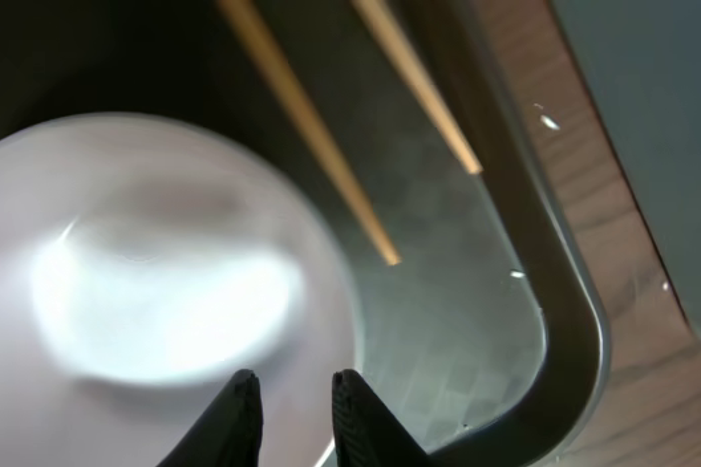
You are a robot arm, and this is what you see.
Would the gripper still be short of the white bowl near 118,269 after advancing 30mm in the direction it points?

yes

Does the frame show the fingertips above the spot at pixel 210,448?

Yes.

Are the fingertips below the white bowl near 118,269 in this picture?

Yes.

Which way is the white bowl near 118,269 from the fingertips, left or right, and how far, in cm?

Roughly 6.0cm to the left for the white bowl near 118,269.

